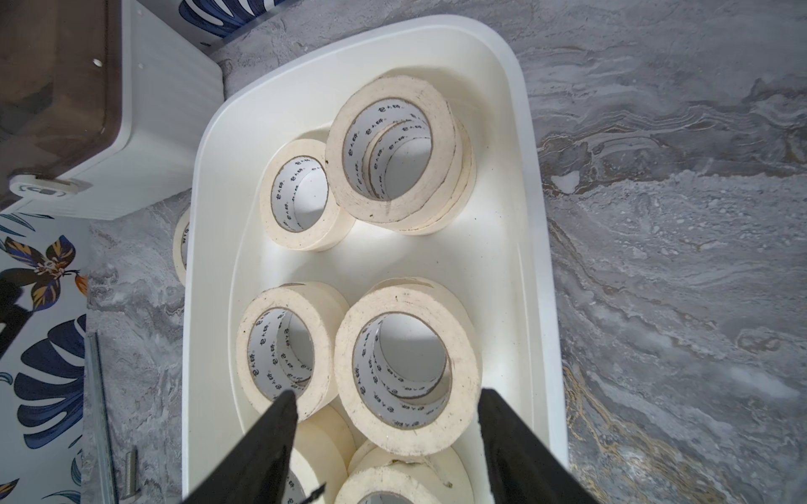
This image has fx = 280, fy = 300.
Prompt: In which direction and by how much should the end effector translate sideways to align with the top roll @ column 402, row 102? Measure in millimetres. No need to be exact.
Response: right by 7 mm

Prompt: If the end effector travels 100 mm straight along where it's pointed, does it stop short of the top roll @ column 402, row 102?
Response: yes

Prompt: Vertically, in the gripper's view, how far is the top roll @ column 402, row 102 from the jaws' center line? Measure in millimetres. No need to be exact.
Response: up by 83 mm

